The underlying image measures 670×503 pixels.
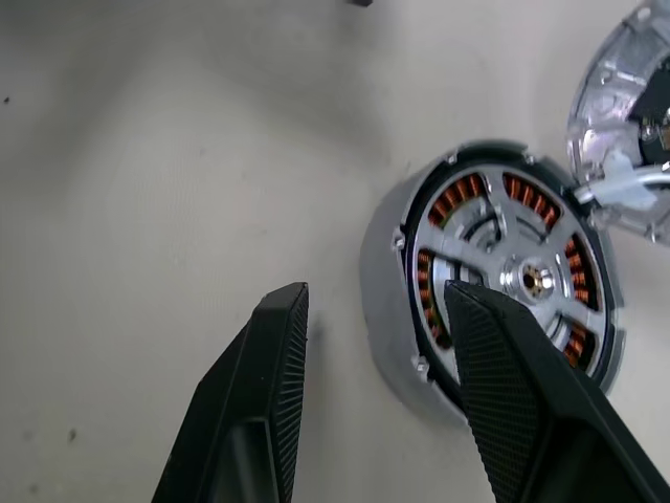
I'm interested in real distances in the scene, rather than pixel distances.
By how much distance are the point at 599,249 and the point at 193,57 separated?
0.152m

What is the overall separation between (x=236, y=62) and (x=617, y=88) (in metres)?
0.127

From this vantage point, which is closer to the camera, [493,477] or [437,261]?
[493,477]

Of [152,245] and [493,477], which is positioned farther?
[152,245]

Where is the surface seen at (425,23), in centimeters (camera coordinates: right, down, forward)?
(4.1, -9.8, 17.6)

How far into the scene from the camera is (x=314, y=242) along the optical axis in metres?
0.137

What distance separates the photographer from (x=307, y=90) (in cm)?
14.9

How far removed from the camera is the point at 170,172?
125mm

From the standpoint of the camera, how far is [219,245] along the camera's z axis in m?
0.126

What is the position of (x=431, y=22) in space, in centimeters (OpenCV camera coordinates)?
(4.4, -9.9, 17.8)

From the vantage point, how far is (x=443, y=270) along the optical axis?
12.6 centimetres

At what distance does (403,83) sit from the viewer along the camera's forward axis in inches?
6.54

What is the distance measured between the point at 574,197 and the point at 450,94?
66 millimetres

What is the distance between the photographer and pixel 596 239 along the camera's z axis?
144 millimetres

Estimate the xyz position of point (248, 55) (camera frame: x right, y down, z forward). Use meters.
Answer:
(-0.028, -0.068, 0.143)

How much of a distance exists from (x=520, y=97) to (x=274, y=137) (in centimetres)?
12.1

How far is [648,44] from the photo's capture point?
0.126m

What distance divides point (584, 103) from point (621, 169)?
0.086 feet

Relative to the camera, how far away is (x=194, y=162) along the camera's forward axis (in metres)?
0.129

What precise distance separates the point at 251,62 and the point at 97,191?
6.7 cm
